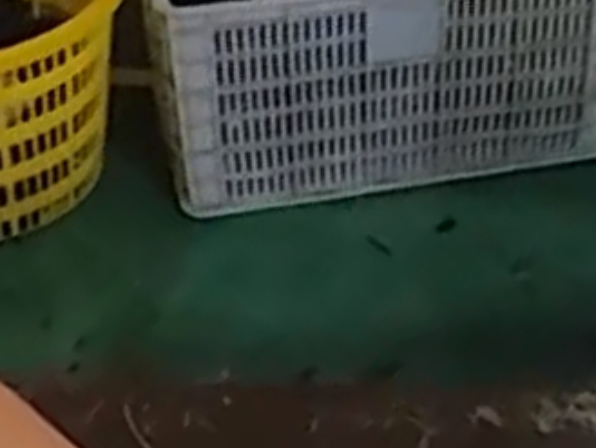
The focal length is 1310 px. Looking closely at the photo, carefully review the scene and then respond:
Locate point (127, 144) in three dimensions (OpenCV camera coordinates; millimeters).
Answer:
(-247, -116, 1892)

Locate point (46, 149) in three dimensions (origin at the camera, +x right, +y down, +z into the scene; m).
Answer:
(-0.317, -0.094, 1.645)

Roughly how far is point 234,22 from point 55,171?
0.305 meters

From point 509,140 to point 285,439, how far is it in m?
1.488

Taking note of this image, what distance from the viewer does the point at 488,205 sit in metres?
1.710

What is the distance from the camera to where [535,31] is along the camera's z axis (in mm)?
1711

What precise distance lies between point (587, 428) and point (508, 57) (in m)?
1.430

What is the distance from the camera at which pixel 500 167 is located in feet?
5.855

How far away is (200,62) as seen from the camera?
5.215 feet

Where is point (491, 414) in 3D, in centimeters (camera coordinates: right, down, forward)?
(4.8, 4.7, 33.0)

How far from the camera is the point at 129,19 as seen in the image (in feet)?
6.174

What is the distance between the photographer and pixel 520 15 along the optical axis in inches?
66.76

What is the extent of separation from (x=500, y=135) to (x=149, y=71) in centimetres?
50.8

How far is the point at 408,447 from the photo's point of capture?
326 mm

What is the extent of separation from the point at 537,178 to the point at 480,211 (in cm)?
11.9

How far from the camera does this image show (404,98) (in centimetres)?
169.9

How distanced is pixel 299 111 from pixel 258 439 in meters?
1.357

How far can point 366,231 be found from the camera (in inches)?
69.69
